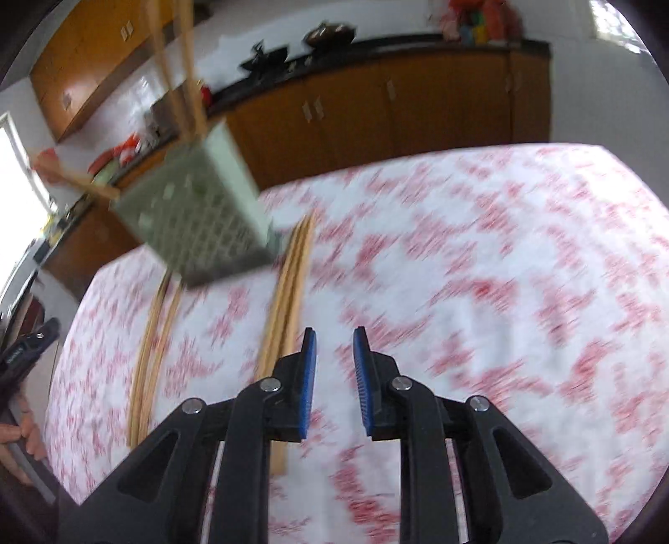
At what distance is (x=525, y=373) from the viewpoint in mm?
122

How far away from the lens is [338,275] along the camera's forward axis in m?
0.22

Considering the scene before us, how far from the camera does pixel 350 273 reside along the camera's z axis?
222 mm

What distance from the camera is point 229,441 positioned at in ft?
0.17

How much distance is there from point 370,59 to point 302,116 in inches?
17.97

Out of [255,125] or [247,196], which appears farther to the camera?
[255,125]

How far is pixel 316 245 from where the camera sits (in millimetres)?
259

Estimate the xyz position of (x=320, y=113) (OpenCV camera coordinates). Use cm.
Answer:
(-6.6, -79.9, 110.8)

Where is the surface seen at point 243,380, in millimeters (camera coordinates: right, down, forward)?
(-70, 83, 179)

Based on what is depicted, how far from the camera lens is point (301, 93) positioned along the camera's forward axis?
102.0 centimetres

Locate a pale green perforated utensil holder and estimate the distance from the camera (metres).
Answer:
[197, 218], 0.204 metres

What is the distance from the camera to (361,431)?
13.5 cm

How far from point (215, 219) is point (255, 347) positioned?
11.7cm

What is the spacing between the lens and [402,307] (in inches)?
7.30

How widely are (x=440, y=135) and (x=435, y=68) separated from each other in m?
0.40

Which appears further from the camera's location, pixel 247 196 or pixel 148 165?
pixel 148 165

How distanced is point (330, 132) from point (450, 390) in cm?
132.8

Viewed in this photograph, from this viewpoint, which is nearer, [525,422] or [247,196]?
[525,422]
